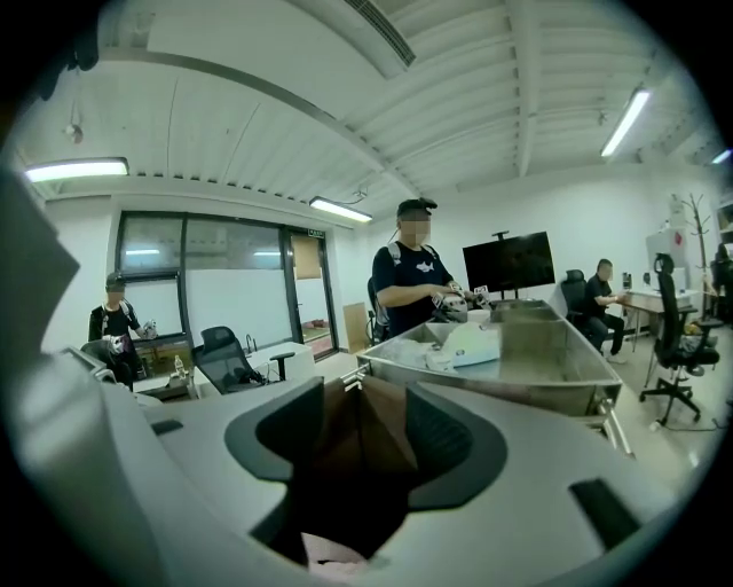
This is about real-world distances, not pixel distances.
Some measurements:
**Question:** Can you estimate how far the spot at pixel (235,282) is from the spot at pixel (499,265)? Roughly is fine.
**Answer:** ~3.9 m

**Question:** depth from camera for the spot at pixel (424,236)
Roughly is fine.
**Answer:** ~0.9 m

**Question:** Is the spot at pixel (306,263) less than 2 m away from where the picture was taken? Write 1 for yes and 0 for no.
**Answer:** 0

